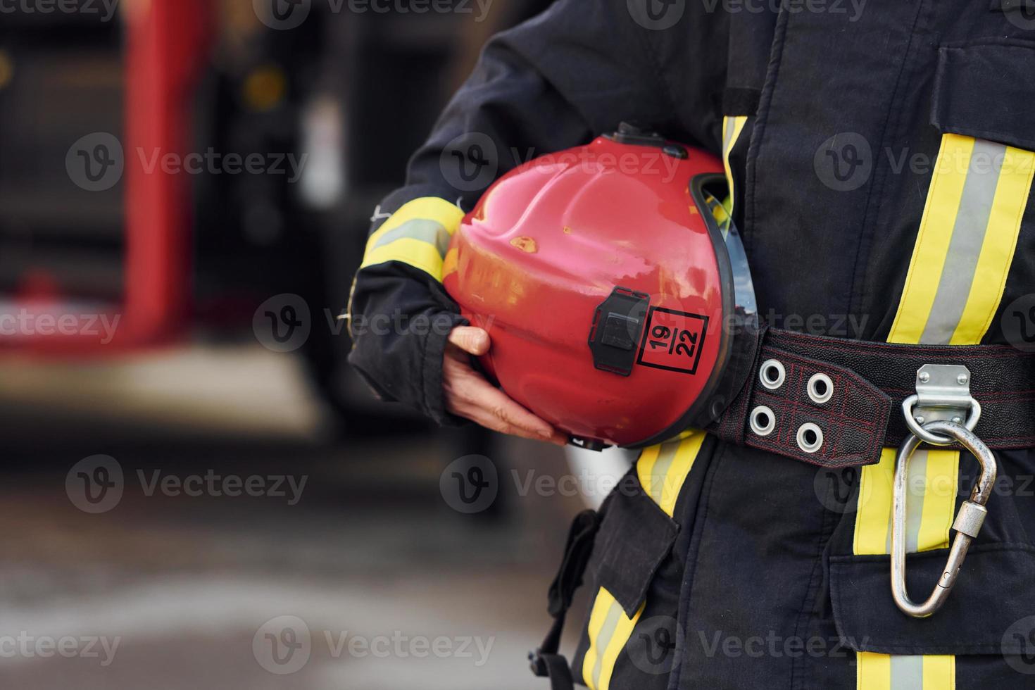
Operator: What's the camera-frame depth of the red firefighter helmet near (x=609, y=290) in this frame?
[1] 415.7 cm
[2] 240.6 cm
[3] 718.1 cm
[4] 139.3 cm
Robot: [4]
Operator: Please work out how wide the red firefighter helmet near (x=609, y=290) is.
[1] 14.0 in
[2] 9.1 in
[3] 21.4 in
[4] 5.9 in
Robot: [2]
